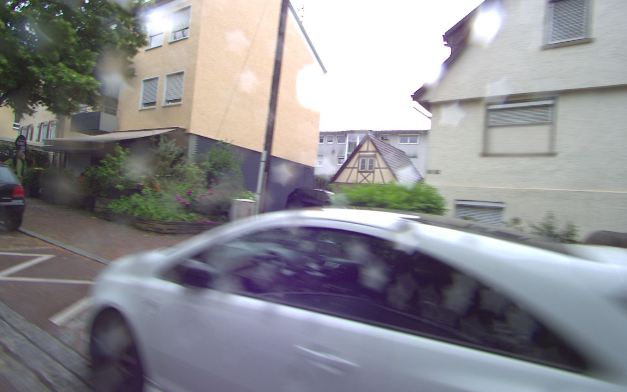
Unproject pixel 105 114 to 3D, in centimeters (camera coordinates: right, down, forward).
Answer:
(-1018, -384, 1711)

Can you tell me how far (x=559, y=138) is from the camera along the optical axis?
29.2ft

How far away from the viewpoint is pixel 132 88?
56.7 feet

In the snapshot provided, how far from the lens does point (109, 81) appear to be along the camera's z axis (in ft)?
36.8

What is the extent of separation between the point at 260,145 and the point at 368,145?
955cm

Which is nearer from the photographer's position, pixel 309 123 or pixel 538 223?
pixel 538 223

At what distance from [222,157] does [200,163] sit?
1106 millimetres

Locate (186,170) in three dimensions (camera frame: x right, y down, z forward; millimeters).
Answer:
(-4478, -871, 12363)

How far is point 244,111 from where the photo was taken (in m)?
17.0

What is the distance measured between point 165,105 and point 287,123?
21.9 feet

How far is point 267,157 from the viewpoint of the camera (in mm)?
11642

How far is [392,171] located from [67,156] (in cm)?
2032

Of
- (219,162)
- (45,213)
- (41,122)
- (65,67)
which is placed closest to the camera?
(65,67)

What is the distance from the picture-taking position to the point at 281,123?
1942 centimetres

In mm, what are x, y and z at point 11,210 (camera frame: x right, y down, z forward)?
(-6105, 289, 7021)

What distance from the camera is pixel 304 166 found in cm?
2165

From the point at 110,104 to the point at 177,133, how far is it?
7.48 metres

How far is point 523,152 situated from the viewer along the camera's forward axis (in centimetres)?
944

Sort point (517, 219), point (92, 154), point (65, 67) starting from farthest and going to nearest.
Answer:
point (92, 154)
point (65, 67)
point (517, 219)

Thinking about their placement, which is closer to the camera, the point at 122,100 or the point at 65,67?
the point at 65,67

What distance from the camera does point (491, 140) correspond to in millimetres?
9925

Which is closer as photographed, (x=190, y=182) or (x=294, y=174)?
(x=190, y=182)

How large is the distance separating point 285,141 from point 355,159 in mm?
7290
